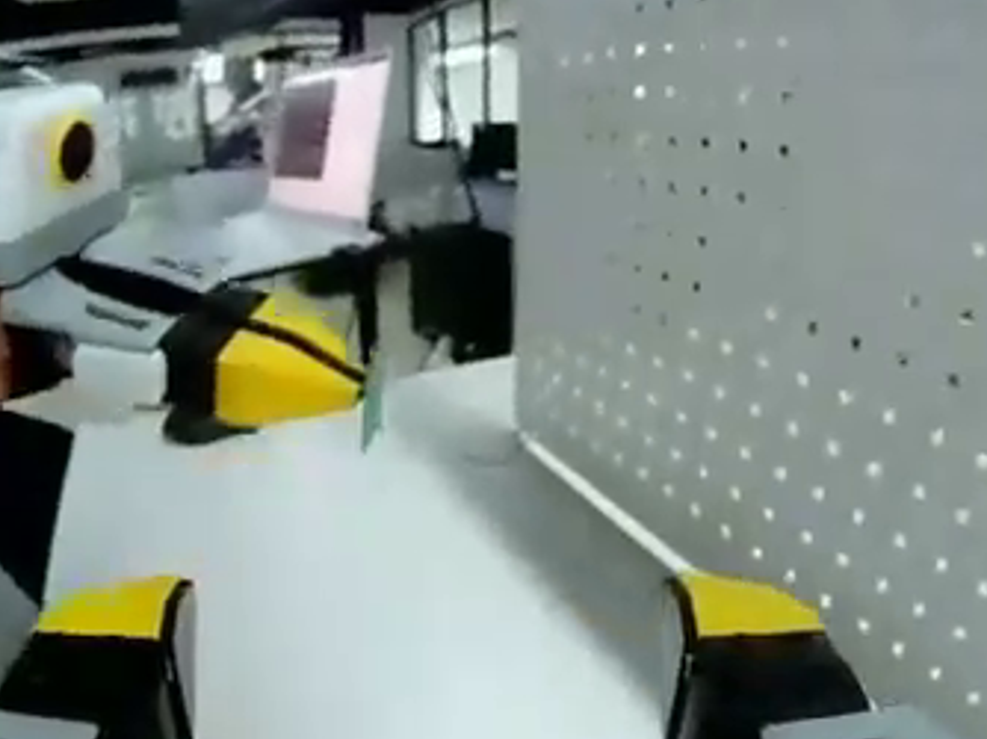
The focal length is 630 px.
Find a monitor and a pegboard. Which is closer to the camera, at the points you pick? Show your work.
Monitor: at (329, 122), depth ≈ 87.9 cm
Pegboard: at (938, 240), depth ≈ 18.3 cm
Depths: 18.3 < 87.9
Answer: pegboard
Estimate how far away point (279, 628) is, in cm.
30.8
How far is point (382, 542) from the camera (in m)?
0.390
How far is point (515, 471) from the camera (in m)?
0.474
